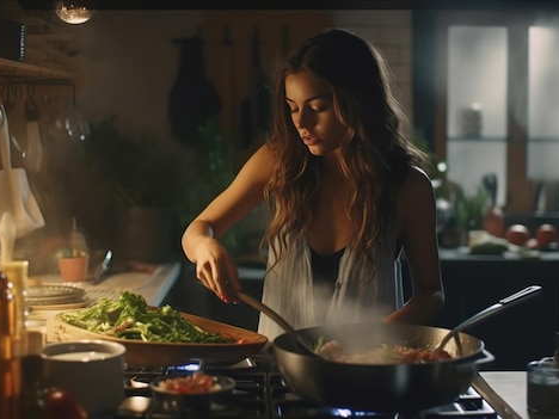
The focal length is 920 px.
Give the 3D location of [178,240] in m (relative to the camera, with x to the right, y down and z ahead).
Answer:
(-0.45, 0.14, 4.15)

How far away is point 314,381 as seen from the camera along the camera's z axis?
133cm

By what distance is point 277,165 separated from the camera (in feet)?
7.10

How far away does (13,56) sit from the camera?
272cm

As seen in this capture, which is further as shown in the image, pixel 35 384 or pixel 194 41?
pixel 194 41

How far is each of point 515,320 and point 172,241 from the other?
5.02ft

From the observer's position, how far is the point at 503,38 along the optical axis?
448 centimetres

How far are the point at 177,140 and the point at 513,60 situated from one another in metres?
1.68

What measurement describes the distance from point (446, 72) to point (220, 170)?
124 cm

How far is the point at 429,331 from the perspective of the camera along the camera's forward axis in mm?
1604

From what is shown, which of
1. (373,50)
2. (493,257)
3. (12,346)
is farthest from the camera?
(493,257)

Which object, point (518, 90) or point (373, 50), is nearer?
point (373, 50)

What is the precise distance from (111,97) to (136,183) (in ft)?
1.46

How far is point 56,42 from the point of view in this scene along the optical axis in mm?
3752

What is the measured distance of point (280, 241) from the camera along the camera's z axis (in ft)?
7.18

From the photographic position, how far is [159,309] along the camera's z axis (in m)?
1.98

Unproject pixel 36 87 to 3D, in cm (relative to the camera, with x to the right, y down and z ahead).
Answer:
(-93, -47, 355)

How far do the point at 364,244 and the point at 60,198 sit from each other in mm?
2041

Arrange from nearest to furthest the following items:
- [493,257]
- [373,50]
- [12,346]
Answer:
1. [12,346]
2. [373,50]
3. [493,257]

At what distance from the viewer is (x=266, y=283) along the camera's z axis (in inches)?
88.7

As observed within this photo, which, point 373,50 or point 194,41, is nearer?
point 373,50

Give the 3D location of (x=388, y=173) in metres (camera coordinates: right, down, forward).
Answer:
(0.26, -0.08, 2.16)

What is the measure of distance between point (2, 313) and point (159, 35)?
3176mm
